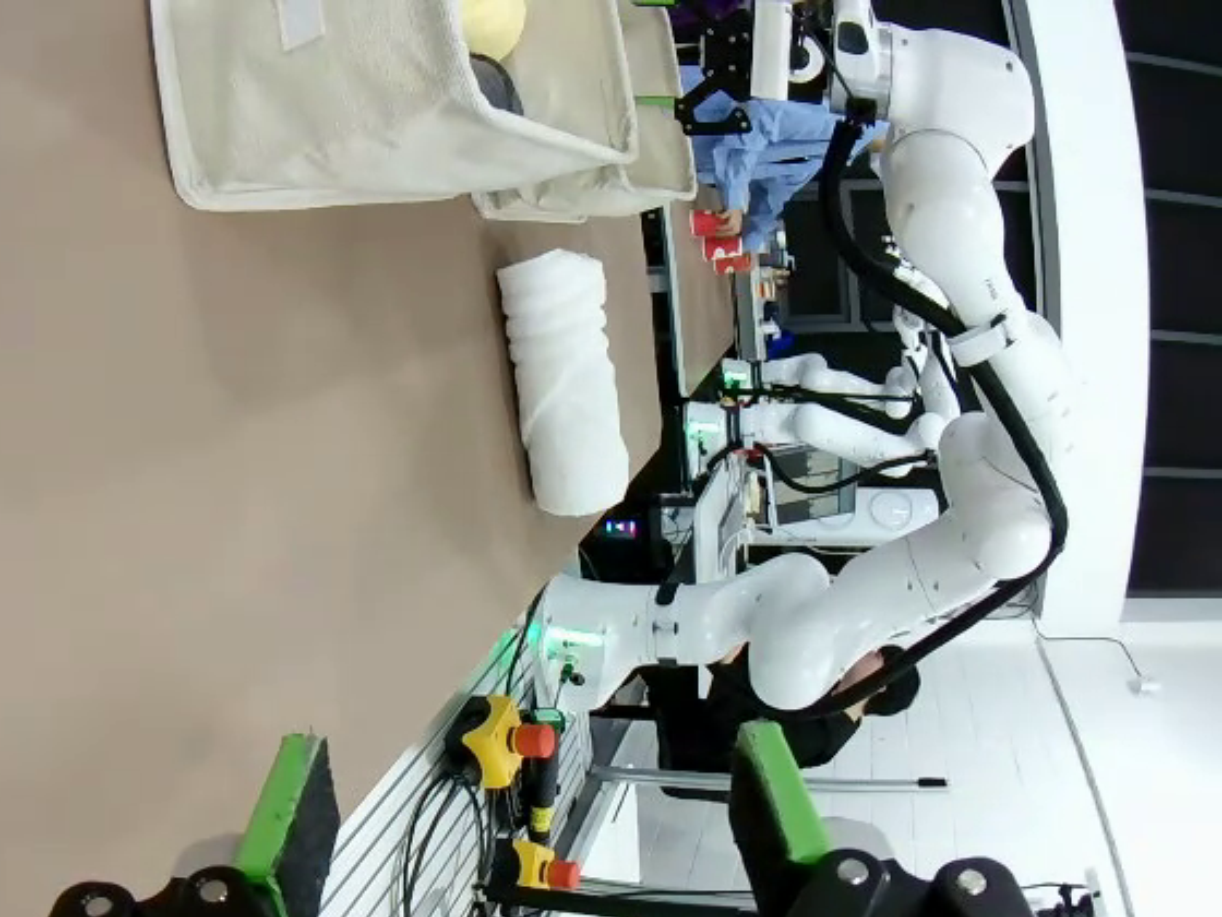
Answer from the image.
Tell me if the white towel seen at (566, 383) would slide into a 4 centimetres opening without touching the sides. No.
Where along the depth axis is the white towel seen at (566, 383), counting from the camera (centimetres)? About 59.5 centimetres.
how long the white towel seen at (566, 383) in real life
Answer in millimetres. Roughly 208 millimetres.
